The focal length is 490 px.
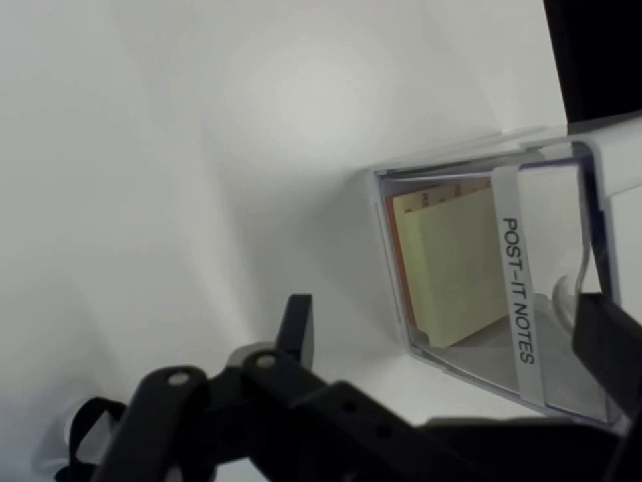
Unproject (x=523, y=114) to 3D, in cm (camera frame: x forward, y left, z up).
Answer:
(32.0, -13.6, 8.5)

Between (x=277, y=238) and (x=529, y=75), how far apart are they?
0.210 m

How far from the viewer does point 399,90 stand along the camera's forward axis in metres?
0.272

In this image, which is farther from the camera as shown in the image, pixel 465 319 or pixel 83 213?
pixel 465 319

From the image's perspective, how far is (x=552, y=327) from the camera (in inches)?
6.95

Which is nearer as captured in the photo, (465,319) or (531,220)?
(531,220)

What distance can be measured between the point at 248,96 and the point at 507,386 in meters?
0.176

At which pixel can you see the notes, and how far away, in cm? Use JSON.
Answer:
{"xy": [459, 268], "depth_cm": 24.8}

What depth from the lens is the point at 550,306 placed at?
174 millimetres

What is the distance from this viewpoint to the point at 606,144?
14.9cm

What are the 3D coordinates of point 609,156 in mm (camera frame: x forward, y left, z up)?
(149, -91, 27)

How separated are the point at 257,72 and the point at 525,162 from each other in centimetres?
13.0

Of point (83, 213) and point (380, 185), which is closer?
point (83, 213)

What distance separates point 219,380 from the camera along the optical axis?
0.390ft

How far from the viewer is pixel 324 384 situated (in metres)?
0.107

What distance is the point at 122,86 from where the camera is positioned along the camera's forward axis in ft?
0.675

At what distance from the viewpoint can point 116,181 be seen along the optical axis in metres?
0.207

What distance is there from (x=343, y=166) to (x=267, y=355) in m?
0.156
